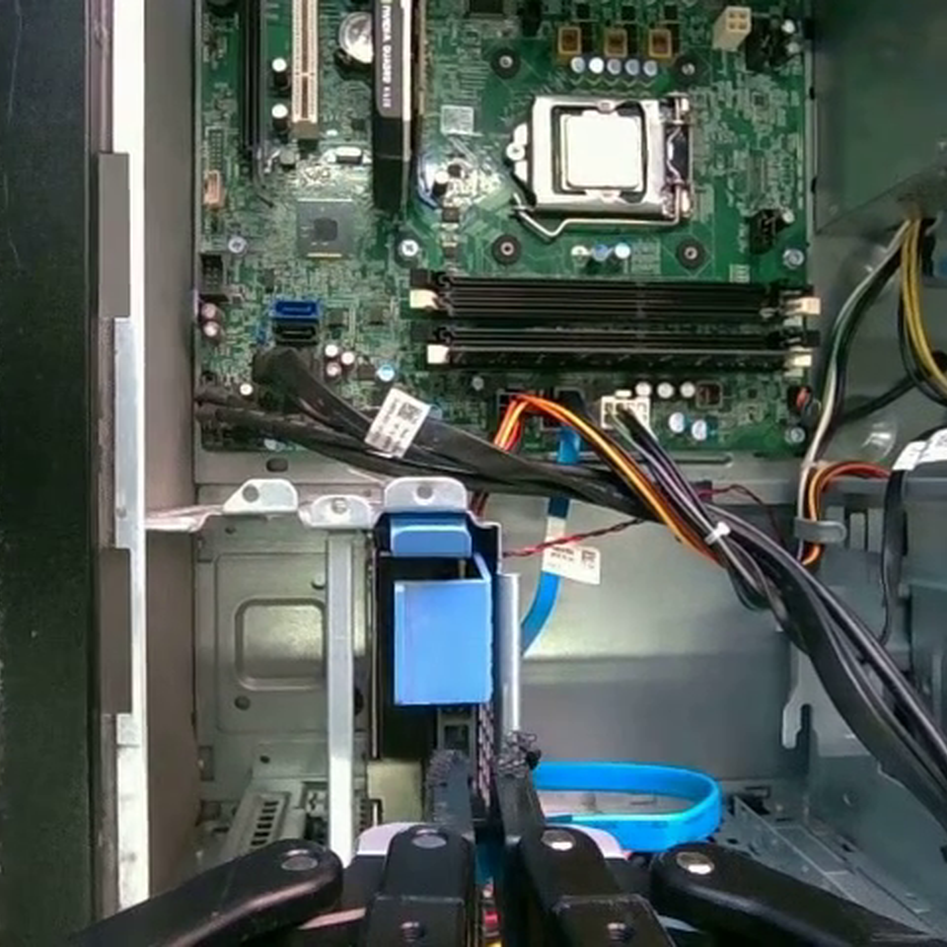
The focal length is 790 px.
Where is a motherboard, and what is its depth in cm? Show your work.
Pixel: (472, 202)
Endpoints: (198, 227), (805, 227)
Size in pixels = 805 - 198 = 607 px
Actual size ~ 24.3 cm
Depth = focal length * actual size / size in pixels = 790 * 24.3 / 607 = 31.6 cm
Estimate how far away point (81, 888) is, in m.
0.143
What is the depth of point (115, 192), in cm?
14.8
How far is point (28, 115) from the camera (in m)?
0.141
